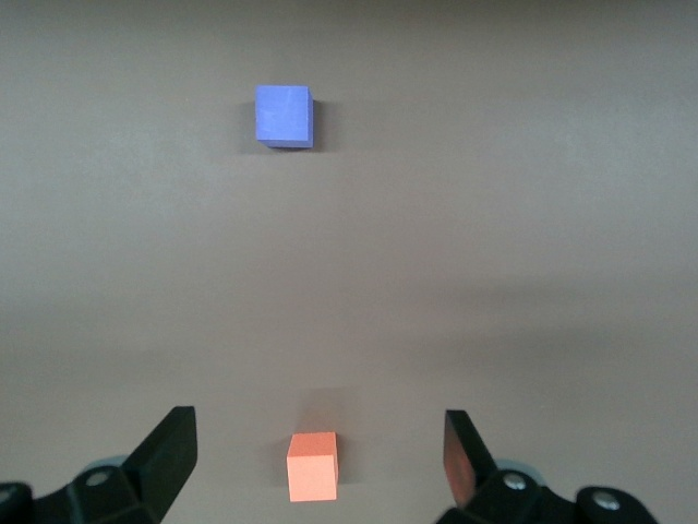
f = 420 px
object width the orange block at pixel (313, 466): 6 cm.
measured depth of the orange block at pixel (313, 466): 54 cm.
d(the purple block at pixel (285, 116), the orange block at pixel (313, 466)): 43 cm.
